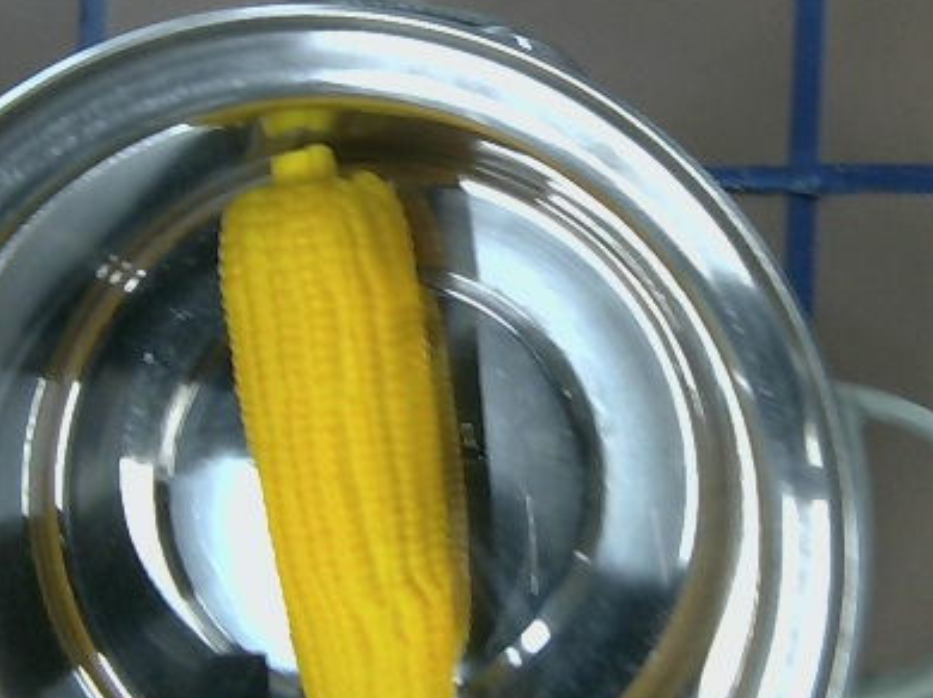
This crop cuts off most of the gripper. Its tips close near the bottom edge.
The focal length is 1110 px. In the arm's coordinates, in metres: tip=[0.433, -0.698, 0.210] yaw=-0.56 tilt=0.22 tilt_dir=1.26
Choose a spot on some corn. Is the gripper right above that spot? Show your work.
Corn: at (336, 364)
Spot straight below the gripper: (600, 536)
Gap right in the image ≈ -0.063 m
Gap up in the image ≈ 0.049 m
Image right, in the arm's axes = (cos(yaw), sin(yaw)) = (cos(-0.56), sin(-0.56)) = (0.847, -0.531)
Image up, in the arm's axes = (-sin(yaw), cos(yaw)) = (0.531, 0.847)
Move = gap right × image right + gap up × image up = -0.063 × (0.847, -0.531) + 0.049 × (0.531, 0.847) = (-0.027, 0.075) m
New position = tip + move = (0.433, -0.698) + (-0.027, 0.075) = (0.406, -0.623) m
Distance to move = √((-0.027)² + 0.075²) = 0.080 m
Lined up (within 0.02 m)? 0.080 ≥ 0.02, so no
